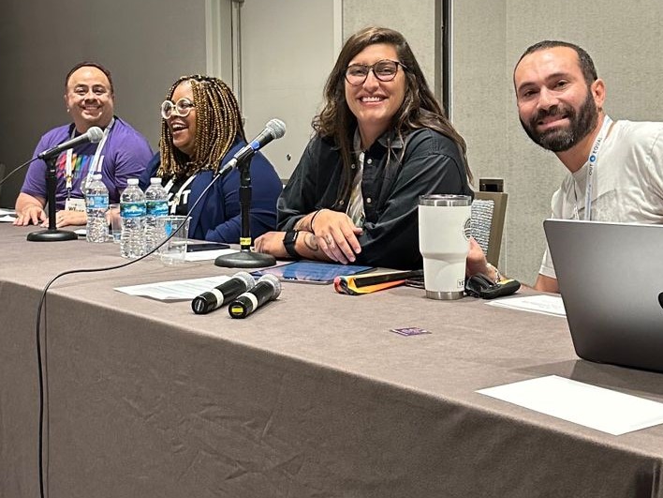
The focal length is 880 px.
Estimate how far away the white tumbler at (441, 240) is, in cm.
144.5
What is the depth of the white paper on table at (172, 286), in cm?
154.3
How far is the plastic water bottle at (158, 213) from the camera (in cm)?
211.5
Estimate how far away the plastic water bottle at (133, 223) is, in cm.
209.8
